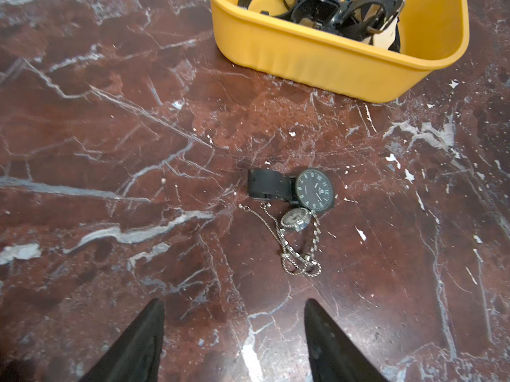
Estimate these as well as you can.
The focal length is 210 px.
the storage box at pixel (308, 56) relative to gripper ... right by 0.068 meters, up by 0.102 meters, forward by 0.168 meters
the black wristwatch left-right relation to gripper ... right
end effector approach offset of the black wristwatch ... 0.114 meters
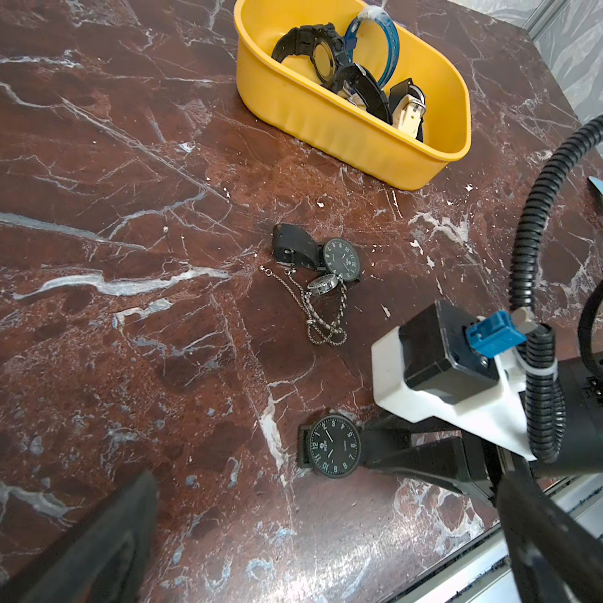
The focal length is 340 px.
the blue watch relative to gripper ... right by 0.051 meters, up by 0.170 meters, forward by 0.361 meters
